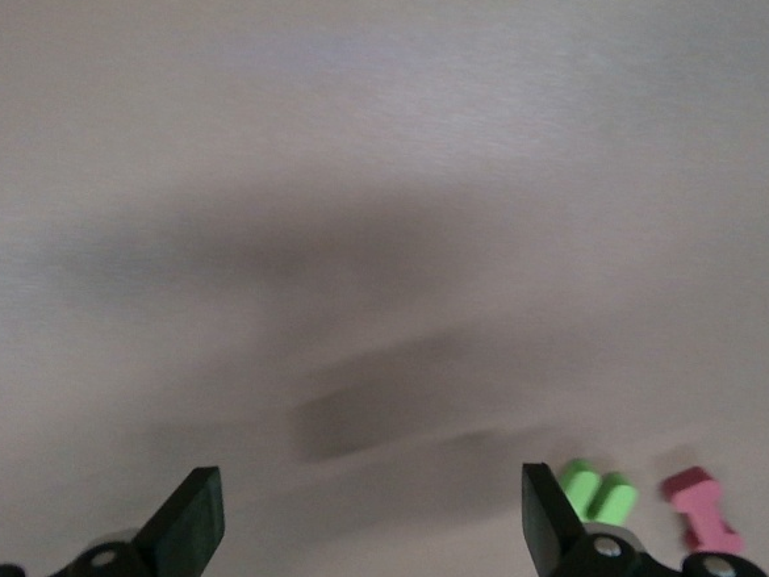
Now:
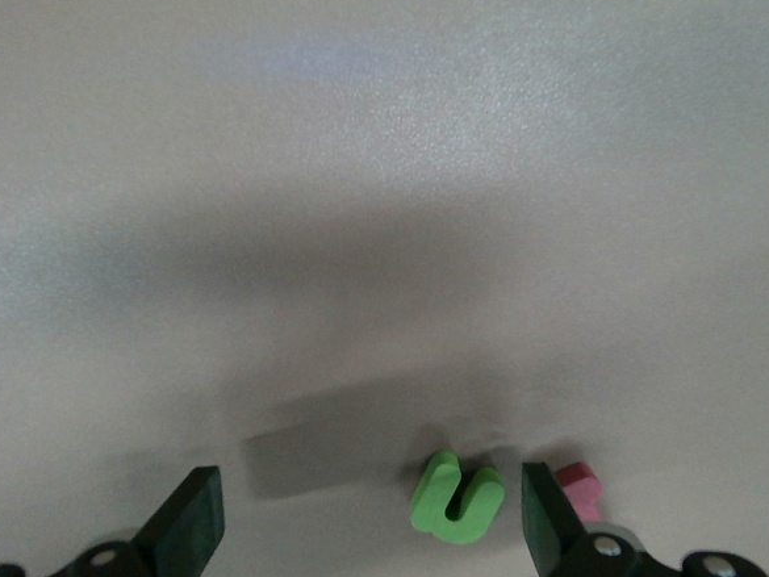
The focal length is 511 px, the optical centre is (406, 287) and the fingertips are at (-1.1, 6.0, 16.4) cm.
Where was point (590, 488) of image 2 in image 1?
[709, 492]
